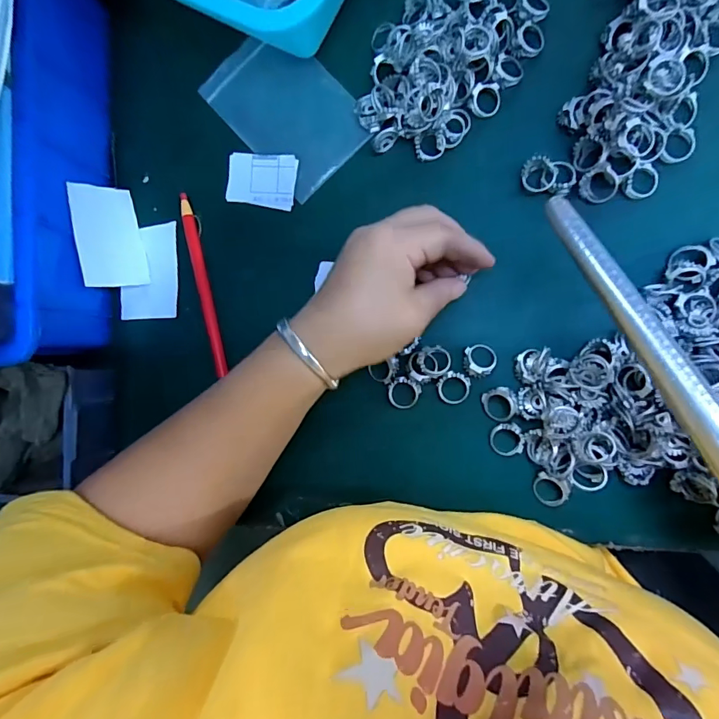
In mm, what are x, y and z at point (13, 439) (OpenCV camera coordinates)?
(-247, 57, 317)

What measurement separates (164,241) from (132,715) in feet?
1.015

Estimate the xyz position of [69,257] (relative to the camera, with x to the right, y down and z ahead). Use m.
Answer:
(-0.203, -0.072, 0.311)

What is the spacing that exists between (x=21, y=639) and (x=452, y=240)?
25.1 centimetres

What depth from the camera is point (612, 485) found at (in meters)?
0.290

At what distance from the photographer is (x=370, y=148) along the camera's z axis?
0.321 metres

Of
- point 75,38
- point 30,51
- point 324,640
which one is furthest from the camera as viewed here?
point 75,38

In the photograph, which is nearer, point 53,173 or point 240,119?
point 53,173

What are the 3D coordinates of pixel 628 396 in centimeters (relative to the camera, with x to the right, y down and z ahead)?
(16.6, 2.3, 27.4)

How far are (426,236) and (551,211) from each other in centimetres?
6.4

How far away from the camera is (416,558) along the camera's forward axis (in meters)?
0.201

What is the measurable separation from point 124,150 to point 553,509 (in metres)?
0.416

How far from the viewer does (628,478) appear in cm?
28.3

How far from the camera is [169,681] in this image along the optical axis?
0.130 metres

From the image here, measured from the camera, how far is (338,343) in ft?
0.792

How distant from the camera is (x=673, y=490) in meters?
0.281

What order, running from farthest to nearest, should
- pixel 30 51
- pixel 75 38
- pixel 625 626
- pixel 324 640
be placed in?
pixel 75 38 > pixel 30 51 > pixel 625 626 > pixel 324 640

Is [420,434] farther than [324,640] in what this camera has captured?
Yes

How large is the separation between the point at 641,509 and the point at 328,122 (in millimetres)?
343

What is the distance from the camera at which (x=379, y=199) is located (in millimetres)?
328

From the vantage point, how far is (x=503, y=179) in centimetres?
30.7

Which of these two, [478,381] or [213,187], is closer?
[478,381]
